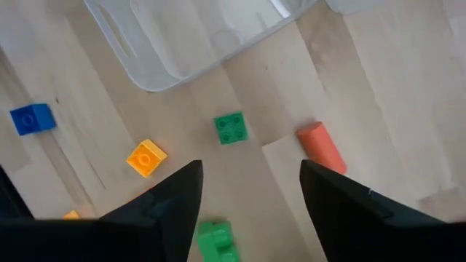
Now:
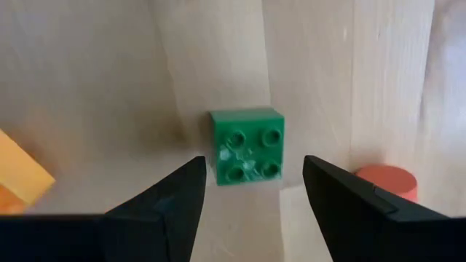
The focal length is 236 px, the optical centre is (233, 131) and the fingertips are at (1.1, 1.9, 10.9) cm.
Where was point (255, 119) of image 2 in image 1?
[229, 115]
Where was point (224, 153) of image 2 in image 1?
[219, 130]
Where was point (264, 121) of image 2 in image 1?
[233, 114]
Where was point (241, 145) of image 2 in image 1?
[225, 125]
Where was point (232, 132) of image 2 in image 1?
[220, 121]
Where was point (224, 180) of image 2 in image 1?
[222, 141]
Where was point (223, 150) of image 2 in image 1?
[218, 129]
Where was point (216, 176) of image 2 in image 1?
[220, 141]
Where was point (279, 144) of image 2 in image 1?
[240, 122]
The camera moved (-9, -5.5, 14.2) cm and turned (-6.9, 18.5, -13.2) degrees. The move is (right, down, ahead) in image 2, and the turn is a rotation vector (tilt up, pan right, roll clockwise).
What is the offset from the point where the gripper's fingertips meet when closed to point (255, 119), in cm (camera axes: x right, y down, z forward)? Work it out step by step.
Match in image 1: (229, 115)
Lens distortion: small
With the camera's turn undone = (229, 115) rotated by (6.9, -18.5, 13.2) degrees = (157, 75)
Disparity in x = 157 - 255 = -98 px
Pixels from centre = 157 - 233 = -76 px
Depth = (focal length * move right - pixels from centre * move ahead) / disparity = (236 * (-9) - (-76) * 14.2) / (-98) = (-2124 - (-1079.2)) / (-98) = -1044.8 / (-98) = 10.7 cm
Right of the camera = (x - centre x) * depth / focal length = (255 - 233) * 10.7 / 236 = 1.0 cm
Down from the camera = (y - centre y) * depth / focal length = (119 - 131) * 10.7 / 236 = -0.5 cm
Offset = (right, down, depth) - fingertips = (1.0, -0.5, 10.7) - (1.1, 1.9, 10.9) = (-0.1, -2.4, -0.2) cm
Would the fingertips close on that exact spot? no
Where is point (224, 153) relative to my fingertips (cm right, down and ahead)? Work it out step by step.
Match in image 1: (219, 130)
Lens distortion: small
With the camera's turn undone = (219, 130) rotated by (6.9, -18.5, 13.2) degrees = (142, 87)
Disparity in x = 142 - 224 = -82 px
Pixels from centre = 142 - 233 = -91 px
Depth = (focal length * move right - pixels from centre * move ahead) / disparity = (236 * (-9) - (-91) * 14.2) / (-82) = (-2124 - (-1292.2)) / (-82) = -831.8 / (-82) = 10.1 cm
Right of the camera = (x - centre x) * depth / focal length = (224 - 233) * 10.1 / 236 = -0.4 cm
Down from the camera = (y - centre y) * depth / focal length = (153 - 131) * 10.1 / 236 = 0.9 cm
Offset = (right, down, depth) - fingertips = (-0.4, 0.9, 10.1) - (1.1, 1.9, 10.9) = (-1.5, -1.0, -0.8) cm
Would the fingertips close on that exact spot? maybe
